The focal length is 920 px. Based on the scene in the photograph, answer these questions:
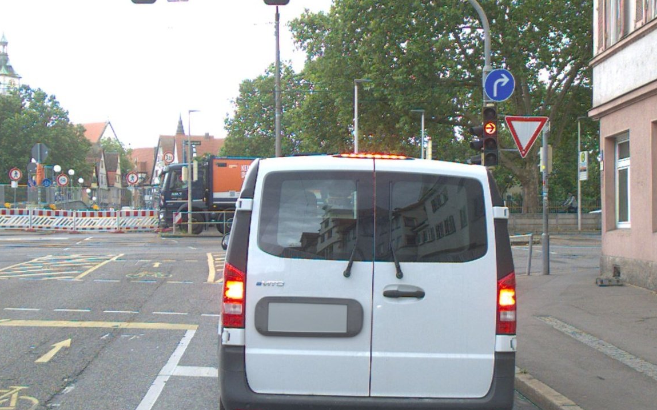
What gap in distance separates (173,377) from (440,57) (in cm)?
4342

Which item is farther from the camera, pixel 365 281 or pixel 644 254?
pixel 644 254

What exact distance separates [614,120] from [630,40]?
191 centimetres

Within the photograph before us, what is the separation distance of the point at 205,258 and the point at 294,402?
19.6 meters

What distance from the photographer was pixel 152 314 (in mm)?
12890

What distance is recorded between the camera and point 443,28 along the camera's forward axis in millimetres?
44813

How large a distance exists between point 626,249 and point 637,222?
2.45 ft

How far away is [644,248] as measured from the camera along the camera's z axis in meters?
16.9

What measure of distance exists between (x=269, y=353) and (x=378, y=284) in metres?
0.75

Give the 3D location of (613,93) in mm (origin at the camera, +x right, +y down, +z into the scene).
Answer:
(5662, -2118, 18415)

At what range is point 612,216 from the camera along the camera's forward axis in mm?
19095

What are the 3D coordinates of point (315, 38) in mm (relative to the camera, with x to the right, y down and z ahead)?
(-640, -7738, 45138)

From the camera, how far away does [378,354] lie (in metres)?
5.39

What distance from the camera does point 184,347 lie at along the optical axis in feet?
33.8

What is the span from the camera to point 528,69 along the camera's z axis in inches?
1727

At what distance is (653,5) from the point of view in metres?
16.3

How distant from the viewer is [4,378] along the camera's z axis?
27.3 feet

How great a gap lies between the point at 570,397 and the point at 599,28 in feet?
44.5

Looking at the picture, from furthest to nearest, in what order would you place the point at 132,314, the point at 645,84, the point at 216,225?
1. the point at 216,225
2. the point at 645,84
3. the point at 132,314

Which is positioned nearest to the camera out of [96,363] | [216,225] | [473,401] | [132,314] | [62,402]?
[473,401]

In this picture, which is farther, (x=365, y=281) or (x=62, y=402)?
(x=62, y=402)

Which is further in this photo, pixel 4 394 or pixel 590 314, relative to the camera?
pixel 590 314

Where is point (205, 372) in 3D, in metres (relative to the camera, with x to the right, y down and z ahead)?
(-1.18, 1.53, 8.83)
